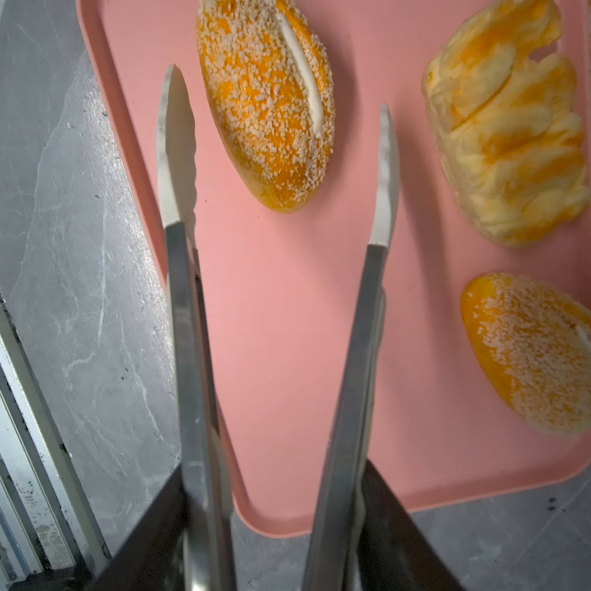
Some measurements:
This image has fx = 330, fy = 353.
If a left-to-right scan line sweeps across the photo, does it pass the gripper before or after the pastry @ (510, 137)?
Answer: Before.
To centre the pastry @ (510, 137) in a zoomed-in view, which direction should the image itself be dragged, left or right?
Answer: Left.
